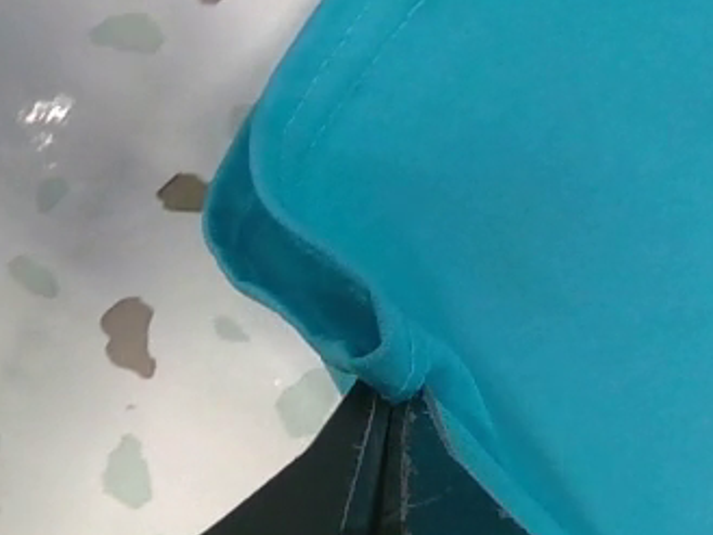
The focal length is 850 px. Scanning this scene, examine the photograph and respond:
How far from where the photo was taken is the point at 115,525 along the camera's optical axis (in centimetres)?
20.9

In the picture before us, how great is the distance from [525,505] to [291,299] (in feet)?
0.263

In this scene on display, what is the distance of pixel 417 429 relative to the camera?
0.117 m

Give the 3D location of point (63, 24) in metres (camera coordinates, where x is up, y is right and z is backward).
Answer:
(0.048, -0.058, -0.174)

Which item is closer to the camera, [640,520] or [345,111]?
[345,111]

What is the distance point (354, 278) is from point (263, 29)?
56 mm

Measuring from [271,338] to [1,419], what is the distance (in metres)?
0.064

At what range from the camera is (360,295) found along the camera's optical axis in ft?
0.609

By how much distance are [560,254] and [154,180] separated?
92 millimetres

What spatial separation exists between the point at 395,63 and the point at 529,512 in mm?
116

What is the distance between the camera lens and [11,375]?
19.6cm

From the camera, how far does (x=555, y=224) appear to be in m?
0.192

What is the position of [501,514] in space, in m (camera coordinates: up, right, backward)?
(-0.026, 0.015, -0.088)

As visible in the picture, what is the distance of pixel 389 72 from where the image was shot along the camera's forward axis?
0.593 ft

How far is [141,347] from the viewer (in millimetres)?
196

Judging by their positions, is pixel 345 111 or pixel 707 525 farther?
pixel 707 525

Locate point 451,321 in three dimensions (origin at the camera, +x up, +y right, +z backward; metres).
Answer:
(-0.013, 0.023, -0.199)

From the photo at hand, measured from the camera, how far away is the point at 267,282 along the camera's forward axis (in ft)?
0.628

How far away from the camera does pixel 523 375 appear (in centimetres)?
20.4
